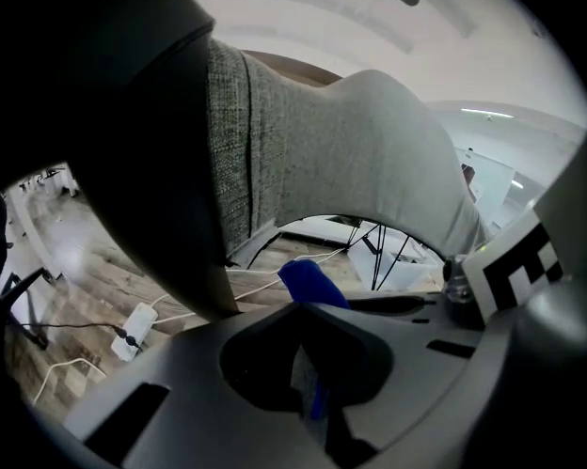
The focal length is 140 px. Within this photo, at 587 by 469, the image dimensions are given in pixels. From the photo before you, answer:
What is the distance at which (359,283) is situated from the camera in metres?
0.830

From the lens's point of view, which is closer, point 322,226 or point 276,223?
point 276,223

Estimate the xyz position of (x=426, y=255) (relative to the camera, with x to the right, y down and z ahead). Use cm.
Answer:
(109.8, 17.3, 91.0)

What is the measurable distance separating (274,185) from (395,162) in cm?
22.2

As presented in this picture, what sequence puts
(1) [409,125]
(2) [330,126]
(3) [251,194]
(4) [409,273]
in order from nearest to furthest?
(3) [251,194] < (2) [330,126] < (1) [409,125] < (4) [409,273]

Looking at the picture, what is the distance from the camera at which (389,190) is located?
0.212 meters

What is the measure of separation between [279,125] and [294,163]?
0.041 meters

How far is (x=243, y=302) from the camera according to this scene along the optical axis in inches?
22.05

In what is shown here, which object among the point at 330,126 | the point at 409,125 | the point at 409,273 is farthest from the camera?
the point at 409,273

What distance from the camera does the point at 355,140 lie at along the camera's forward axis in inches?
5.88

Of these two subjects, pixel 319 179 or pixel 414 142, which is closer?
pixel 319 179

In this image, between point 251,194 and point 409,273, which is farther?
point 409,273

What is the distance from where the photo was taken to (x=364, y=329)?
0.196 feet

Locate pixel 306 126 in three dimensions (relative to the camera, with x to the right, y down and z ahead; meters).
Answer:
(0.009, -0.081, 0.091)

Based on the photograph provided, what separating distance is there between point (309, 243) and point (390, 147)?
0.877 m

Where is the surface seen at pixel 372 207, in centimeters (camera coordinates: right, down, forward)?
(13.7, -4.7, 22.4)

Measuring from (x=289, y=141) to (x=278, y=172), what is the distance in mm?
23

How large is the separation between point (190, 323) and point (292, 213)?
0.580 metres

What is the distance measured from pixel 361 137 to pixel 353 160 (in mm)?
32

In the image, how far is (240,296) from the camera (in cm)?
57.5

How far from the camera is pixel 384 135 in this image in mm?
161

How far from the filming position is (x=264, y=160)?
0.066 meters

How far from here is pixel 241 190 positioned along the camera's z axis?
0.062m
